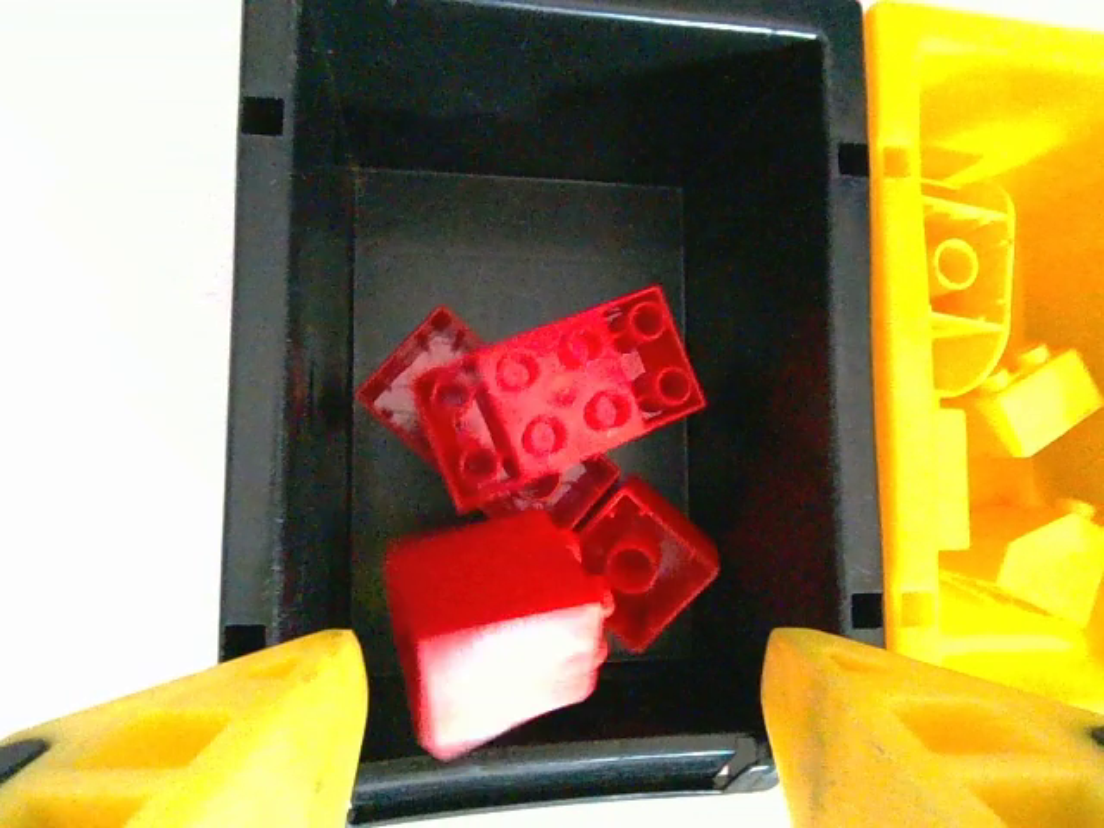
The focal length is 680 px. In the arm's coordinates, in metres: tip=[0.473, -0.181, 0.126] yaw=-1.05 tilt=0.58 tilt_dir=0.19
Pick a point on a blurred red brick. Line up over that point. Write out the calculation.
Blurred red brick: pixel (501, 630)
Spot straight below the gripper: (520, 609)
Error right in the picture ≈ -0.004 m
Error up in the picture ≈ -0.003 m
Picture right, in the arm's axes = (cos(yaw), sin(yaw)) = (cos(-1.05), sin(-1.05)) = (0.498, -0.867)
Picture up, in the arm's axes = (-sin(yaw), cos(yaw)) = (0.867, 0.498)
Move = error right × picture right + error up × picture up = -0.004 × (0.498, -0.867) + (-0.003) × (0.867, 0.498) = (-0.005, 0.002) m
New position = tip + move = (0.473, -0.181) + (-0.005, 0.002) = (0.468, -0.179) m
Length of the move = √((-0.005)² + 0.002²) = 0.005 m
Lined up to begin with (within 0.02 m)? 0.005 < 0.02, so yes
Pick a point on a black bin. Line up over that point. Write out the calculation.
Black bin: pixel (259, 345)
Spot straight below the gripper: (520, 609)
Error right in the picture ≈ -0.046 m
Error up in the picture ≈ 0.048 m
Picture right, in the arm's axes = (cos(yaw), sin(yaw)) = (cos(-1.05), sin(-1.05)) = (0.498, -0.867)
Picture up, in the arm's axes = (-sin(yaw), cos(yaw)) = (0.867, 0.498)
Move = error right × picture right + error up × picture up = -0.046 × (0.498, -0.867) + 0.048 × (0.867, 0.498) = (0.019, 0.064) m
New position = tip + move = (0.473, -0.181) + (0.019, 0.064) = (0.492, -0.117) m
Length of the move = √(0.019² + 0.064²) = 0.067 m
Lined up to begin with (within 0.02 m)? 0.067 ≥ 0.02, so no
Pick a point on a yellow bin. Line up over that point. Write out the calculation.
Yellow bin: pixel (897, 345)
Spot straight below the gripper: (520, 609)
Error right in the picture ≈ 0.073 m
Error up in the picture ≈ 0.050 m
Picture right, in the arm's axes = (cos(yaw), sin(yaw)) = (cos(-1.05), sin(-1.05)) = (0.498, -0.867)
Picture up, in the arm's axes = (-sin(yaw), cos(yaw)) = (0.867, 0.498)
Move = error right × picture right + error up × picture up = 0.073 × (0.498, -0.867) + 0.050 × (0.867, 0.498) = (0.080, -0.038) m
New position = tip + move = (0.473, -0.181) + (0.080, -0.038) = (0.553, -0.219) m
Length of the move = √(0.080² + (-0.038)²) = 0.089 m
Lined up to begin with (within 0.02 m)? 0.089 ≥ 0.02, so no
